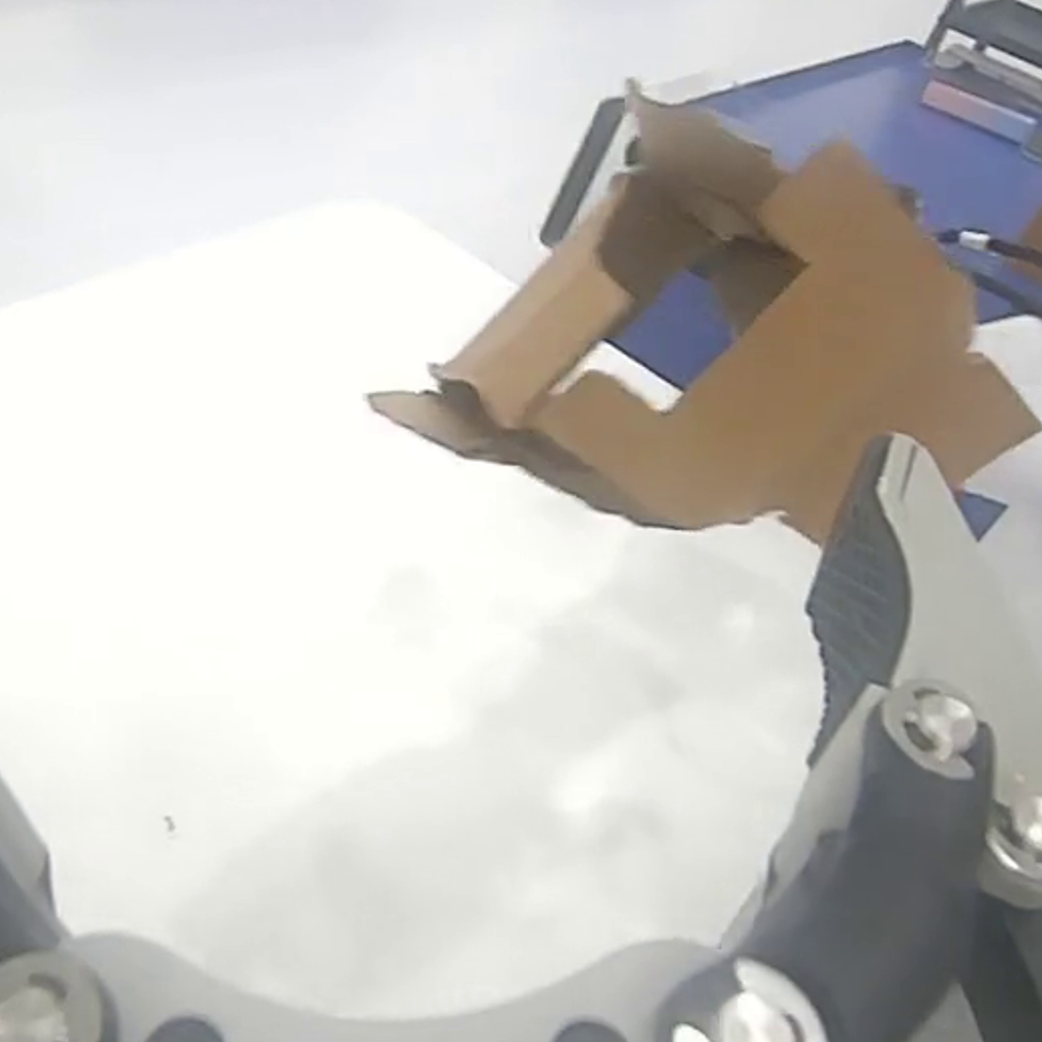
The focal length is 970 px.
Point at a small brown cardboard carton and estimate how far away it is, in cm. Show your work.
Pixel: (847, 309)
Edges: (619, 512), (894, 190)
Apparent span = sqrt((894 - 619)^2 + (512 - 190)^2) = 423 px
Actual span: about 9.3 cm
Distance from the camera = focal length * actual span / apparent span = 970 * 9.3 / 423 = 21.3 cm
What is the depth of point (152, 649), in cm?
50.9
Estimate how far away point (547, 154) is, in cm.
268.2
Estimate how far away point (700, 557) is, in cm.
63.9
